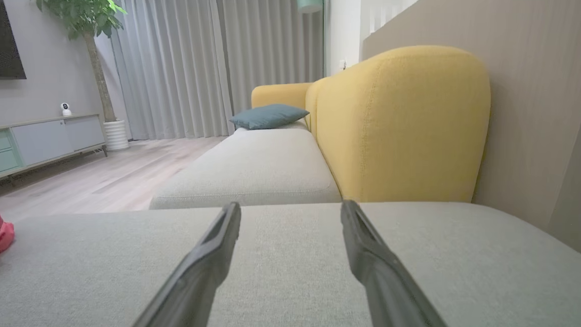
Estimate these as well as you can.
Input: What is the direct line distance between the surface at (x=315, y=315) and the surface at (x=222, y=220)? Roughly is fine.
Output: 19cm
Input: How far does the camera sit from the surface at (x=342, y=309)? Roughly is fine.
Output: 23cm
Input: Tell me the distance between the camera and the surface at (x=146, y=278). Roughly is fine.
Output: 29cm
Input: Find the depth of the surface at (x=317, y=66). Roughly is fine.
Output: 366cm
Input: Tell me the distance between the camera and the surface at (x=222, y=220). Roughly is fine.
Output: 10cm
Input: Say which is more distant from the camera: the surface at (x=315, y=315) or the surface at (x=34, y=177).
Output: the surface at (x=34, y=177)
